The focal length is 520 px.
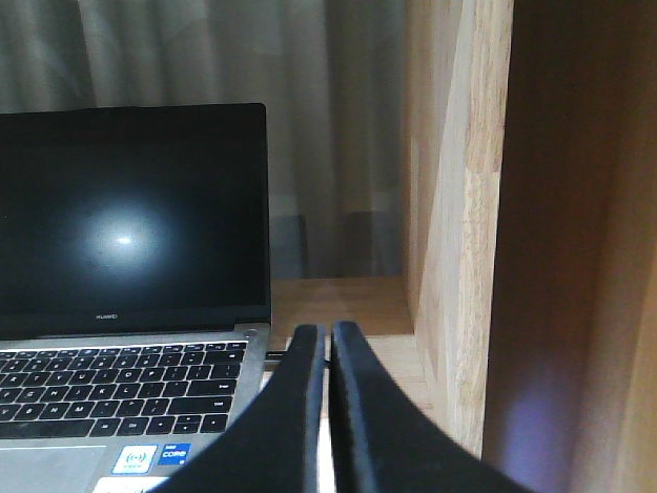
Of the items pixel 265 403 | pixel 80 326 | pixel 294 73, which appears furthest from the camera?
pixel 294 73

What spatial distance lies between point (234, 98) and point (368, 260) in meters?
0.251

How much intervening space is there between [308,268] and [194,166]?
256 millimetres

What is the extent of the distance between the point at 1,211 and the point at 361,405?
53.4cm

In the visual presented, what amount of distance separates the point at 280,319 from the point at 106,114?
0.262 meters

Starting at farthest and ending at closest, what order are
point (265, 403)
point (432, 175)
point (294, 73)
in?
point (294, 73)
point (432, 175)
point (265, 403)

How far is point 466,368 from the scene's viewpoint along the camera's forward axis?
300 mm

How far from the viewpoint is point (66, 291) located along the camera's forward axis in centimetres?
49.8

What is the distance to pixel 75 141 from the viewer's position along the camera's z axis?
0.506 metres

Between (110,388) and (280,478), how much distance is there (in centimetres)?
39.7

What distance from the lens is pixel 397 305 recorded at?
539 millimetres

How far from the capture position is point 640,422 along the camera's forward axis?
345 mm

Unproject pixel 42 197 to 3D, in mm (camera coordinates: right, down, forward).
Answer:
(-276, -48, 505)

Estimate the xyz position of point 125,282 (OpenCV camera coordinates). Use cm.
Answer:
(-19.3, 3.4, 49.7)

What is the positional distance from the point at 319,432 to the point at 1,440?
38.6cm

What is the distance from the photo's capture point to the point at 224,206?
503mm

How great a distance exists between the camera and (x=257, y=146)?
1.694 feet

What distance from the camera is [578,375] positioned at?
1.424ft

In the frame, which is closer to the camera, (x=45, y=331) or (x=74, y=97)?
(x=45, y=331)

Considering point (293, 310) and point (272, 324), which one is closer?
point (272, 324)

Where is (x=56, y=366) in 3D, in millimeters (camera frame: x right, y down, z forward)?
(-229, 101, 444)

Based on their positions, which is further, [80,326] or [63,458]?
[80,326]

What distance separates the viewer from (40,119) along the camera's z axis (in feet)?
1.663
